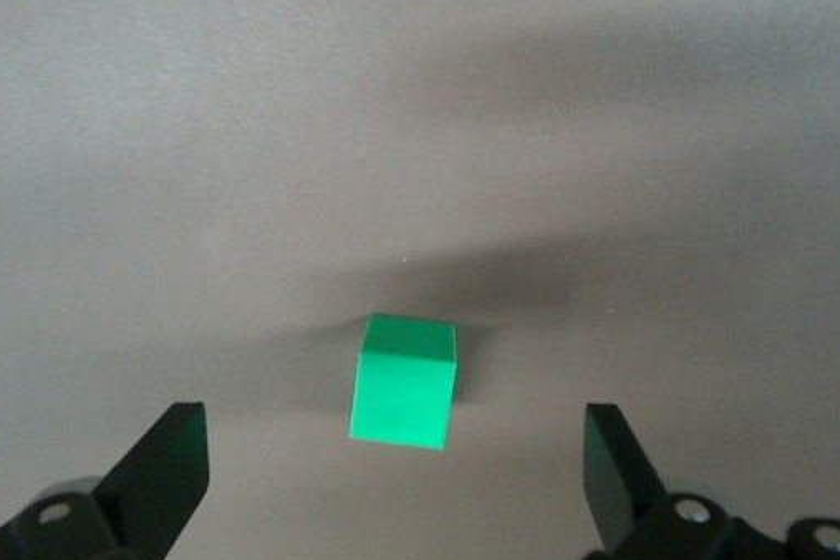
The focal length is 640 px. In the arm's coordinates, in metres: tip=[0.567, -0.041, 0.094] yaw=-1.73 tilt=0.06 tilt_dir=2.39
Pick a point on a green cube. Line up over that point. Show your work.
Green cube: at (408, 357)
Where the gripper would land: (412, 363)
Gap right in the image: about -0.001 m
Gap up in the image: about 0.002 m
Image right, in the arm's axes = (cos(yaw), sin(yaw)) = (cos(-1.73), sin(-1.73)) = (-0.159, -0.987)
Image up, in the arm's axes = (-sin(yaw), cos(yaw)) = (0.987, -0.159)
Move = gap right * image right + gap up * image up = -0.001 * (-0.159, -0.987) + 0.002 * (0.987, -0.159) = (0.002, 0.001) m
Goal = tip + move = (0.567, -0.041) + (0.002, 0.001) = (0.569, -0.040) m
Distance to move = sqrt(0.002^2 + 0.001^2) = 0.002 m
Lined up before the move (within 0.02 m)? 0.002 < 0.02, so yes
